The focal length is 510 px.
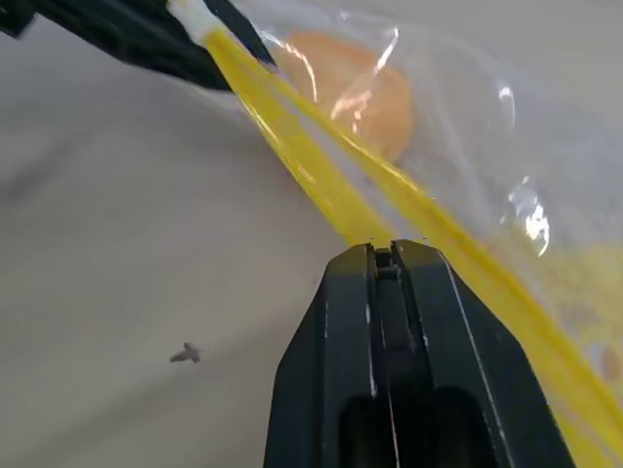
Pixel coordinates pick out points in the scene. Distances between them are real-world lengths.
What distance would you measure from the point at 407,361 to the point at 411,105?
0.148 metres

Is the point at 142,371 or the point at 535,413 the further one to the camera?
the point at 142,371

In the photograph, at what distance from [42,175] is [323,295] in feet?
0.486

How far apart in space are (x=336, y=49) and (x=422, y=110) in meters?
0.041

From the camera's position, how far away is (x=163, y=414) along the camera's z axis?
0.459 feet

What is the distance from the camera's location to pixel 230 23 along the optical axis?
0.487 ft

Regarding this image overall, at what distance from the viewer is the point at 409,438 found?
0.064 metres

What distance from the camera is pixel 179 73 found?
0.512 ft

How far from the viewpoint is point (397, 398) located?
0.065 meters

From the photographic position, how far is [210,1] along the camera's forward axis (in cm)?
14.6

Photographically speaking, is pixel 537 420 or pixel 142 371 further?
pixel 142 371

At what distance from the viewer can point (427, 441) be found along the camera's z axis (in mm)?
63

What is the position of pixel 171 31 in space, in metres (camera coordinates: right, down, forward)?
(-0.040, -0.058, 0.147)

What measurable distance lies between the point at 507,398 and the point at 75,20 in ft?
0.488

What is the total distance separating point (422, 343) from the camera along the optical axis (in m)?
0.066

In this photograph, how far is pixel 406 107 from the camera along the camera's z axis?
0.640 feet

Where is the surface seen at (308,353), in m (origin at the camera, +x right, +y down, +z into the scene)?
(0.000, 0.016, 0.068)

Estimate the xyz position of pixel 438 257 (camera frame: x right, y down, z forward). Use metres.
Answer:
(0.020, 0.004, 0.081)

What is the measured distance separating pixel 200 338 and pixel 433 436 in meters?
0.104

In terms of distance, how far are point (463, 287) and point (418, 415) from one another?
0.020m
